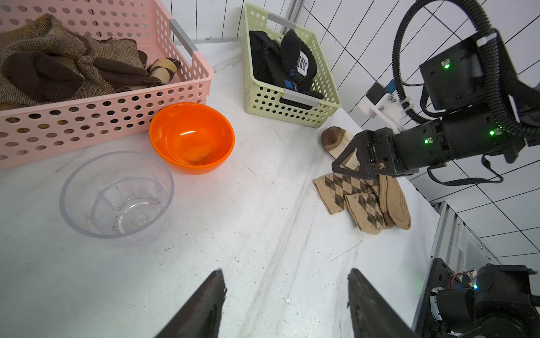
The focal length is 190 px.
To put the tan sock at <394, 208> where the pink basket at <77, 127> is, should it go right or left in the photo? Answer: left
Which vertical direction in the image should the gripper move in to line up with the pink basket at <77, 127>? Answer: up
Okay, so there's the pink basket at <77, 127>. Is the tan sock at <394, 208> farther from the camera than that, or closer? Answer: farther
